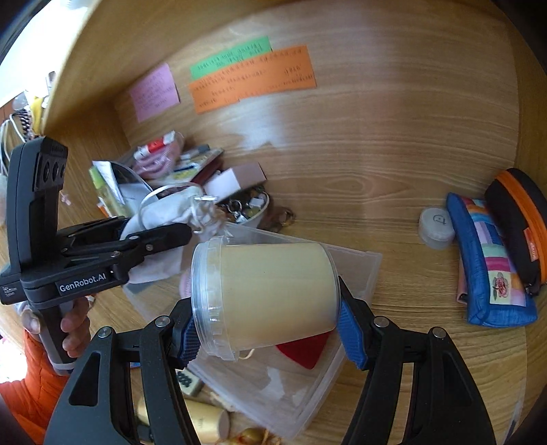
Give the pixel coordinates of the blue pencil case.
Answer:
(492, 270)

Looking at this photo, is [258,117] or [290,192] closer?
[258,117]

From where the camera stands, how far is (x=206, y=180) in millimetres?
330

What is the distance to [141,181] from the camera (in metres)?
0.273

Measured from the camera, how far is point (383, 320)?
72 mm

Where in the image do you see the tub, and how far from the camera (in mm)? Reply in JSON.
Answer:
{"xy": [267, 294], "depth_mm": 88}

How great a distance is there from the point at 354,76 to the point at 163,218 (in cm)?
26.6

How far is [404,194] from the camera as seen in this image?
10.62 inches

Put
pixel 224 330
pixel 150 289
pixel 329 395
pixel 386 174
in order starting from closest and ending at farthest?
pixel 224 330 < pixel 329 395 < pixel 386 174 < pixel 150 289

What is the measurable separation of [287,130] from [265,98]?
0.060m

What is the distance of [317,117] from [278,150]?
3.26 inches

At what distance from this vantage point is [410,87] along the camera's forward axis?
0.174m

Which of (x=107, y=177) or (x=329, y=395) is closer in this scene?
(x=329, y=395)

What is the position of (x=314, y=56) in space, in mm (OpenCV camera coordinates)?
(56, -216, 200)

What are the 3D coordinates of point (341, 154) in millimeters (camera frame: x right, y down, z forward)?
(102, -104, 277)

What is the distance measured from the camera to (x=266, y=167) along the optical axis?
0.342 metres

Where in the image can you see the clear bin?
[359, 267]

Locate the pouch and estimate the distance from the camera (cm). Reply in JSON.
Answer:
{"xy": [164, 212], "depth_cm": 14.9}

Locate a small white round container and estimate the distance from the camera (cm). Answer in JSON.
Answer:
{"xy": [436, 228], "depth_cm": 22.9}

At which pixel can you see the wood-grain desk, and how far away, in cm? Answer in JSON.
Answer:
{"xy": [393, 308], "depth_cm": 19.5}

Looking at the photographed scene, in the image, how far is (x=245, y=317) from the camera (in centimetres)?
8.3

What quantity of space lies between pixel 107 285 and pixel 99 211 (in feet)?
1.383

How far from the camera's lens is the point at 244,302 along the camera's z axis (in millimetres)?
85
